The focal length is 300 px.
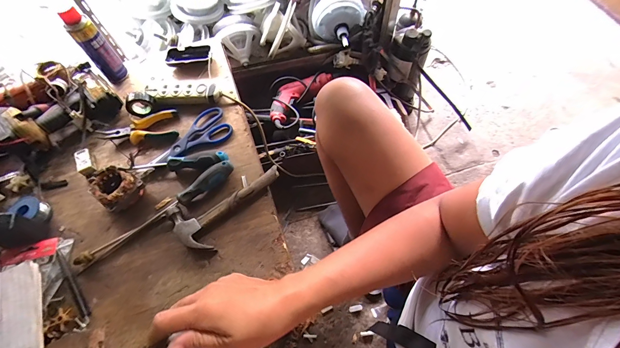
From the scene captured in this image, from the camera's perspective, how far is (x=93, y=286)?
0.488 meters

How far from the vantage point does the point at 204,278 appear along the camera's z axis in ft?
1.608

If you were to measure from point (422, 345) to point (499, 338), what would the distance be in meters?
0.135

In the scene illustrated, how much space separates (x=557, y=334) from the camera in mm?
191

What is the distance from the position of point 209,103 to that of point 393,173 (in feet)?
1.356

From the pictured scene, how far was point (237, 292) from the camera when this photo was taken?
30.4 cm

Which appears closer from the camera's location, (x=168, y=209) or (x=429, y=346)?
(x=429, y=346)

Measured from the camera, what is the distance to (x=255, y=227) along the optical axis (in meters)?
0.526

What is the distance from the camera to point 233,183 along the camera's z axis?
0.568 metres

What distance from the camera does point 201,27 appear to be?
85.1 cm

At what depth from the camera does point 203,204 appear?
55.3cm

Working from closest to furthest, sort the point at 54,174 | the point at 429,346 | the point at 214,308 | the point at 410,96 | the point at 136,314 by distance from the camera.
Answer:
the point at 214,308 → the point at 429,346 → the point at 136,314 → the point at 54,174 → the point at 410,96

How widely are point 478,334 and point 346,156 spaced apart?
0.328 metres

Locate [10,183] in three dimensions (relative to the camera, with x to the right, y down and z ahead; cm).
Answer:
(-57.6, 1.8, 57.3)

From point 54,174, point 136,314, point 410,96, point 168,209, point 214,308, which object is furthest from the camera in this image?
point 410,96

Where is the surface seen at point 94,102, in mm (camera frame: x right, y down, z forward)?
(-445, -147, 614)

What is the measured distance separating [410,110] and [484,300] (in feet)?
2.764

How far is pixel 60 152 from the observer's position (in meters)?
0.617

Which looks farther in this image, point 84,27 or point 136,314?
point 84,27

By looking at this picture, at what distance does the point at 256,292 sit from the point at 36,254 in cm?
44.7

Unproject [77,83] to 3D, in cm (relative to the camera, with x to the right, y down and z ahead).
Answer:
(-49.0, -19.0, 62.7)

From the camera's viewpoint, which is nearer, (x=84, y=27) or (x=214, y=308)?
(x=214, y=308)

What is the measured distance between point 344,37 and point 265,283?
69.8 centimetres
